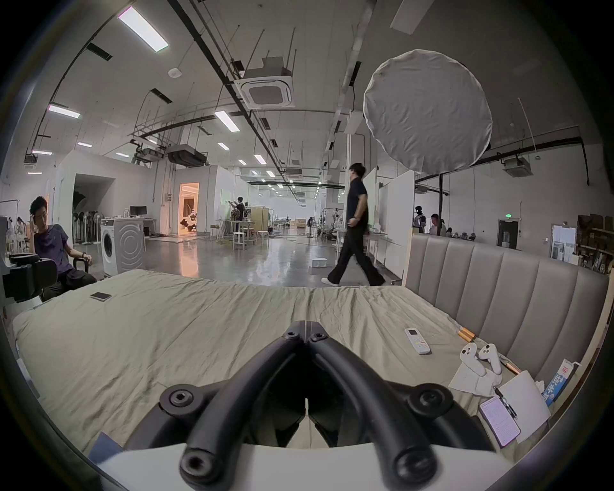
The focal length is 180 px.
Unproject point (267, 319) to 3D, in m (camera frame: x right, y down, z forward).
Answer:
(-0.154, 0.282, 0.650)

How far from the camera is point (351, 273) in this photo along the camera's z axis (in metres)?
3.100

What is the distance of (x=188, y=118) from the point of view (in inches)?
181.68

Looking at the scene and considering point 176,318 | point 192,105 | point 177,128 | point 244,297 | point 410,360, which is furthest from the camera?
point 177,128

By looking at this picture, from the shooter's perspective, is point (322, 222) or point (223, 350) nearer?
point (223, 350)

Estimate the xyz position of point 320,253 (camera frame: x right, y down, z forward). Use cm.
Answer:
(36.0, 20.8, 488.9)

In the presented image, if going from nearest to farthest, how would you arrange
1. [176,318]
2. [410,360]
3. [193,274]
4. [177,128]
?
[410,360], [176,318], [193,274], [177,128]

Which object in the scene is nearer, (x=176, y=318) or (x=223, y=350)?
(x=223, y=350)

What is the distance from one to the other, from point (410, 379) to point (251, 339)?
482 millimetres

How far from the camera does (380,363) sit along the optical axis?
1.375 feet

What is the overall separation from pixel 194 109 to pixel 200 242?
4.689 m

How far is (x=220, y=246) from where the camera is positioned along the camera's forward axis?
4.909 meters

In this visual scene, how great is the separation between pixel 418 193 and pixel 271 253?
7.874 m

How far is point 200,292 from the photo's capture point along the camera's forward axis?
0.811 meters

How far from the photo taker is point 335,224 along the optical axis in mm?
7051

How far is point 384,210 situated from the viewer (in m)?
3.669

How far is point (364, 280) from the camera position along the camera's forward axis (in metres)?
2.763

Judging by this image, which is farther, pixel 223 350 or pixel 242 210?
pixel 242 210

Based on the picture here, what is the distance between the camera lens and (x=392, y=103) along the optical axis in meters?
0.804

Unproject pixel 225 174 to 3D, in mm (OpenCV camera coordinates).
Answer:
(-3480, -3064, 6897)

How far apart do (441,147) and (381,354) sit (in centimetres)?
117.4

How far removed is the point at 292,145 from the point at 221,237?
198.03 inches

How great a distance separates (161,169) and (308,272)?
24.200 ft
